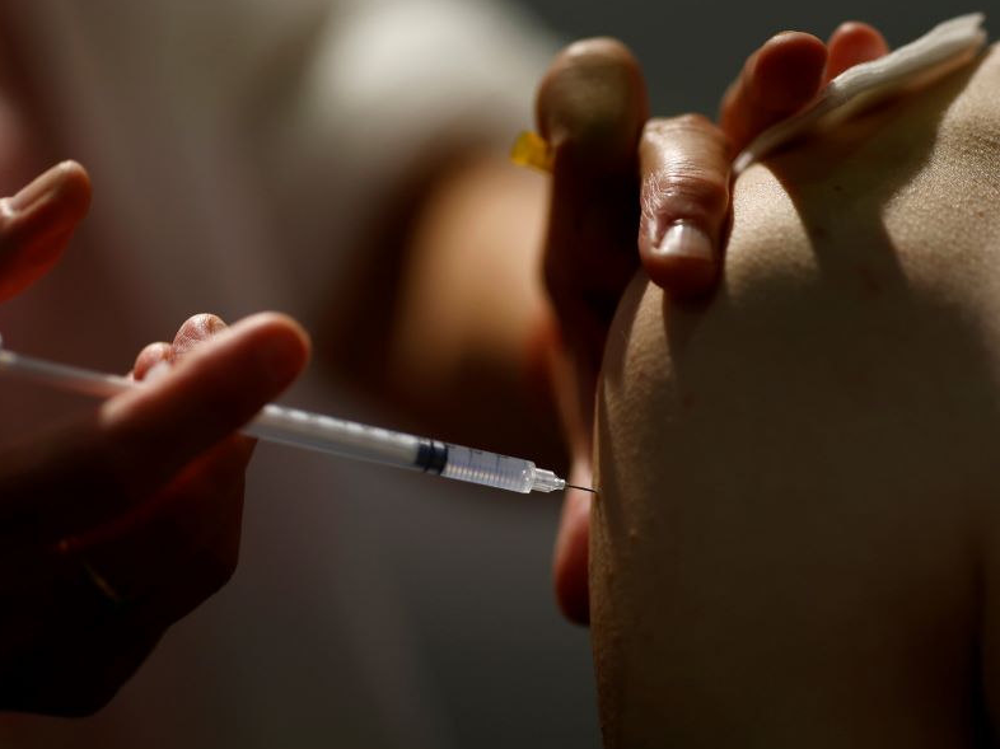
> Could you estimate how far the syringe seen at (307, 429) is from the camera? (Unit: inches) Round it.
13
> Tell me the distance from the viewpoint to pixel (27, 665). (Unit: inches) Round it.
13
> How far away from the viewer does the cotton pad on shoulder seen at (874, 84) sit? (Unit: inches) Round it.
13
> Find the distance between pixel (864, 468) and the camera. (Unit: inches) Round it.
12
> From the syringe seen at (307, 429), how far is the cotton pad on shoulder seen at (874, 84)? (Unit: inches) Round it.
6
> Given 9.5 inches, is pixel (947, 571) nearer the camera than that? Reply YES or NO.
NO.
> Estimate depth: pixel (831, 314). (Unit: inches) Round it.
12
